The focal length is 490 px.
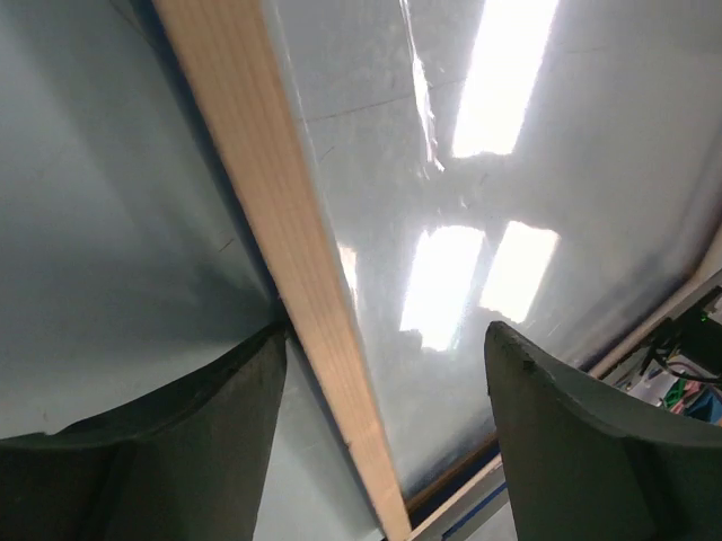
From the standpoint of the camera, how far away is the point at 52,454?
0.048 metres

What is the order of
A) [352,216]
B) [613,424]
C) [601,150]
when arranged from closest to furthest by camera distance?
[613,424], [352,216], [601,150]

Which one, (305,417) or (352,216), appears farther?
(305,417)

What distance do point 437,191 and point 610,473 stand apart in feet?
0.380

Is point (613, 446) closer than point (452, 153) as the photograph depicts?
Yes

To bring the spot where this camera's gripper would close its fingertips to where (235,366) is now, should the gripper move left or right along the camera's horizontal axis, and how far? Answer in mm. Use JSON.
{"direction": "left", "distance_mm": 34}

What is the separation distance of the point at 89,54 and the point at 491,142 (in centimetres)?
12.4

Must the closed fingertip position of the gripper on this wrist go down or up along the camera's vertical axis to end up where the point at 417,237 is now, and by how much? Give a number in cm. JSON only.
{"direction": "up", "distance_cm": 3.1}

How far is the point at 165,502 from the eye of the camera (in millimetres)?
71

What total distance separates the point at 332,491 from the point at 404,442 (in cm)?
4.5

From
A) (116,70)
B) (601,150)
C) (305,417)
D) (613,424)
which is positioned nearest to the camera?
(613,424)

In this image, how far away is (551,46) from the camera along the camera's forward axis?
16.0 cm

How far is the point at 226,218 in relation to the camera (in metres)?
0.120

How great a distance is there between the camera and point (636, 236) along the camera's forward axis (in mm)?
321

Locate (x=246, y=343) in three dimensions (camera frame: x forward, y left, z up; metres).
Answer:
(0.124, 0.029, -0.018)

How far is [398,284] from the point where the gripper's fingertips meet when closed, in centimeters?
3.5

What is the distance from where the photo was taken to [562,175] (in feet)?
0.694

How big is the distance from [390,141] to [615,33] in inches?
4.37

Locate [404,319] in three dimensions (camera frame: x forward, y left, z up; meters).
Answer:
(0.195, -0.018, -0.020)

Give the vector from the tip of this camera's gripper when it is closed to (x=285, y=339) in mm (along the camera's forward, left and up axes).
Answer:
(5, 30, -2)

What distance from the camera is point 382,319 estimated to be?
185mm

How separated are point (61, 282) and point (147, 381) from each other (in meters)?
0.039

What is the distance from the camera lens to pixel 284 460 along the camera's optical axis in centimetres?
19.7

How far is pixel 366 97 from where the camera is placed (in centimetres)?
12.6

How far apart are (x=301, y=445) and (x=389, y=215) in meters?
0.104

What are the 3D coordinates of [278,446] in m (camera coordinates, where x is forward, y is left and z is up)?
(0.189, 0.032, -0.068)

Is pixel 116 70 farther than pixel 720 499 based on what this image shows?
Yes
